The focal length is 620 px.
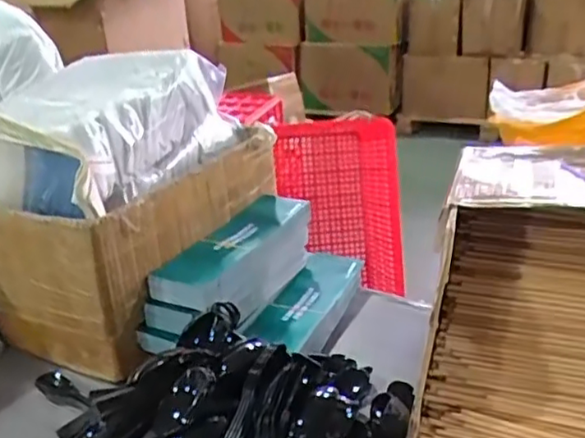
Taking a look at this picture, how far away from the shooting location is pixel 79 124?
0.721 metres

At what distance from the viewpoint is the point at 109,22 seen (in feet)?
7.400

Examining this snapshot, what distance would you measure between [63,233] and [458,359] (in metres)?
0.442

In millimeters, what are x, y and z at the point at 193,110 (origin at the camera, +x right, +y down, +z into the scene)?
(-143, -157, 894)

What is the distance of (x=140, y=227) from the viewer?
730 mm

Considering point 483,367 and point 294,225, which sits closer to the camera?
point 483,367

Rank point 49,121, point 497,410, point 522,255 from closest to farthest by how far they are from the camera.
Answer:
point 497,410
point 522,255
point 49,121

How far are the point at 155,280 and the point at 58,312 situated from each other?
118mm

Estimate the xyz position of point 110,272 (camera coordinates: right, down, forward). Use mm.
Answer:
(-205, 61, 699)

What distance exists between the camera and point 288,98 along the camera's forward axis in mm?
2773

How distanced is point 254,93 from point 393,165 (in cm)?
79.8

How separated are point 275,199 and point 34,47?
0.681 meters

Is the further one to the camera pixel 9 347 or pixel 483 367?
pixel 9 347

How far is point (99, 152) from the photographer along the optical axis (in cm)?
71.1

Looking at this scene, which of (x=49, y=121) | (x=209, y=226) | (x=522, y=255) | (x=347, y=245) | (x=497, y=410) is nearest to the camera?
(x=497, y=410)

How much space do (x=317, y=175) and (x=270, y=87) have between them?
906 mm

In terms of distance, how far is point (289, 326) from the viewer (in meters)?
0.792

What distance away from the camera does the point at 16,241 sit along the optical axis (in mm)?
722

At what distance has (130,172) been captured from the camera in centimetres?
77.0

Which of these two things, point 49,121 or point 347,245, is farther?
point 347,245

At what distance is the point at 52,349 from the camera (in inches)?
30.89

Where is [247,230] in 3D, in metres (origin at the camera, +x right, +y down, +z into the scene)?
(-0.062, 0.015, 0.852)

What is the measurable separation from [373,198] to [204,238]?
43.27 inches
